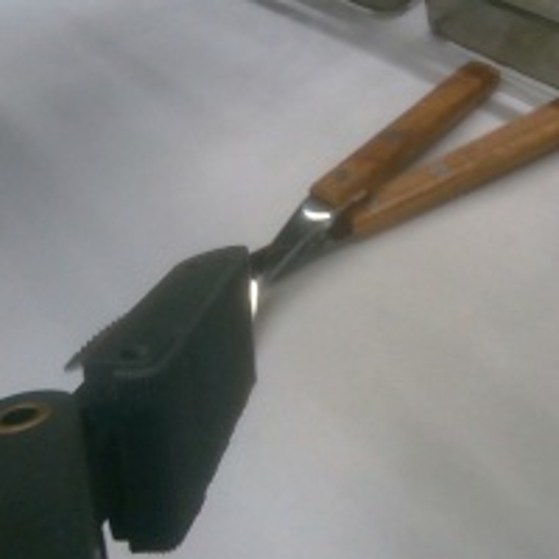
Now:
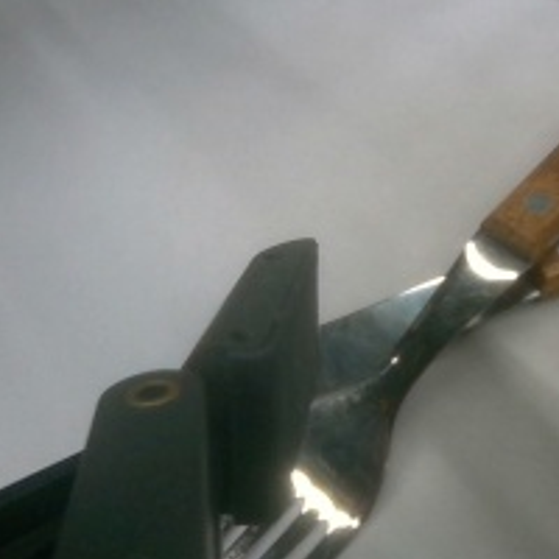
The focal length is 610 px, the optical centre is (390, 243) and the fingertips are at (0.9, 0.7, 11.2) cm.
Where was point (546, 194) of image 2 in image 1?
[348, 171]
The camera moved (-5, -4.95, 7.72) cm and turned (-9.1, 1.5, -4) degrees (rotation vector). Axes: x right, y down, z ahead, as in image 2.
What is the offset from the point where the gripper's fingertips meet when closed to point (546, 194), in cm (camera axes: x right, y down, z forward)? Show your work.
In image 1: (348, 171)
Lens distortion: small
With the camera's turn undone = (348, 171) rotated by (9.1, -1.5, 4) degrees = (339, 66)
Parallax in x = 339 − 546 = -207 px
Pixels from centre = 339 − 390 = -51 px
Depth = (focal length × move right − pixels from centre × move ahead) ÷ parallax = (610 × (-5) − (-51) × 7.72) ÷ (-207) = (-3050 − (-393.72)) ÷ (-207) = -2656.28 ÷ (-207) = 12.8 cm
Right of the camera = (x − centre x) × depth ÷ focal length = (546 − 390) × 12.8 ÷ 610 = 3.3 cm
Down from the camera = (y − centre y) × depth ÷ focal length = (194 − 243) × 12.8 ÷ 610 = -1.0 cm
From the fingertips = (right, down, depth) − fingertips = (3.3, -1.0, 12.8) − (0.9, 0.7, 11.2) = (2.4, -1.7, 1.6) cm
Between the fingers? no
